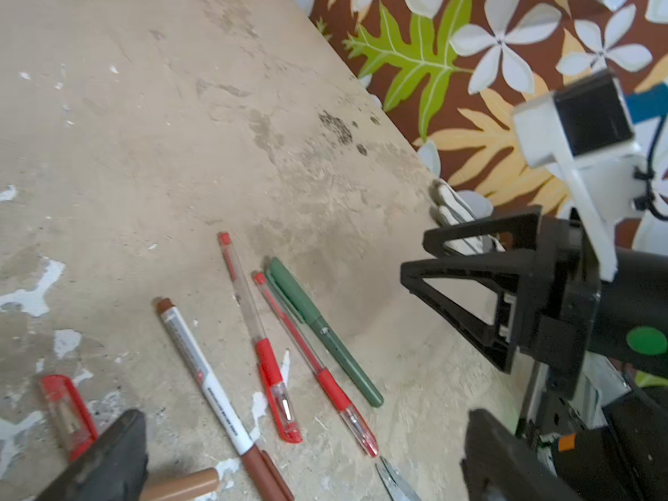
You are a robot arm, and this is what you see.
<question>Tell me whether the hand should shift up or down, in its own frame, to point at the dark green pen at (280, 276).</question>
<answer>Down.</answer>
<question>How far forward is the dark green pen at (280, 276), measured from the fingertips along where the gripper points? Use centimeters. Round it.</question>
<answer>19 centimetres.</answer>
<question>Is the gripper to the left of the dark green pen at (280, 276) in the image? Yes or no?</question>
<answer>No.</answer>
